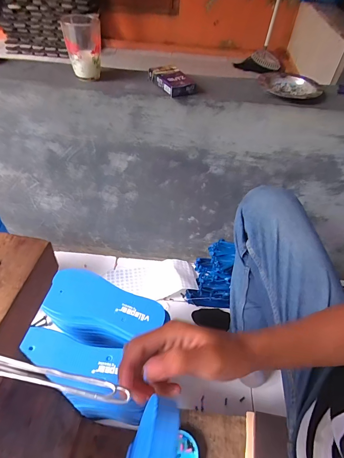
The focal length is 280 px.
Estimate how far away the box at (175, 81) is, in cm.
54.6
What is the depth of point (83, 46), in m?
0.507
